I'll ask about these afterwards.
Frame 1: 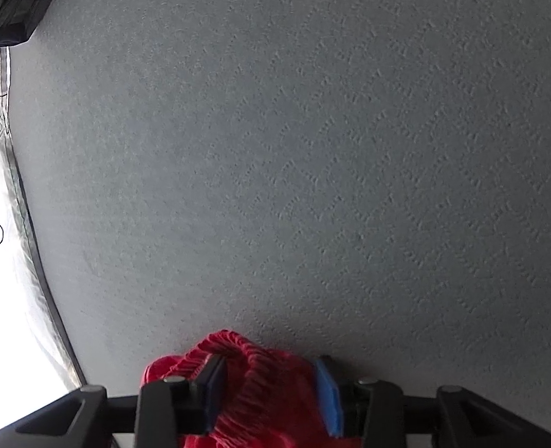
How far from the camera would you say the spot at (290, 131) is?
5.9 in.
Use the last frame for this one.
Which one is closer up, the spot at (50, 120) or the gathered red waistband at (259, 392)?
The gathered red waistband at (259, 392).
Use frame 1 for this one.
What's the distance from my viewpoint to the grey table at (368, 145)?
5.1 in.
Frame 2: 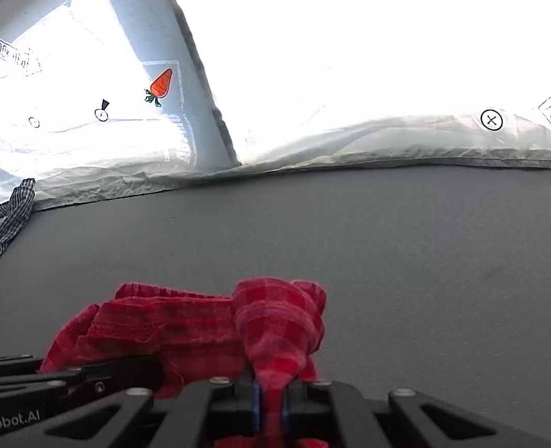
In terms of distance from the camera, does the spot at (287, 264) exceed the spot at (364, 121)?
No.
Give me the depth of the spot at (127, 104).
21.8 in.
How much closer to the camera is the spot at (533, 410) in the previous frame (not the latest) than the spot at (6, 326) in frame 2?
13.6 in.
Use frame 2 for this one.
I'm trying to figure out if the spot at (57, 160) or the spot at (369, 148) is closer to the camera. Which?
The spot at (369, 148).
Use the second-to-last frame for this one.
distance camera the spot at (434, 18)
4.0 in.
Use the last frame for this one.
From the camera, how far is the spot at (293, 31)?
16.3 in.
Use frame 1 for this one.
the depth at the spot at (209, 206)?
7.6 in.
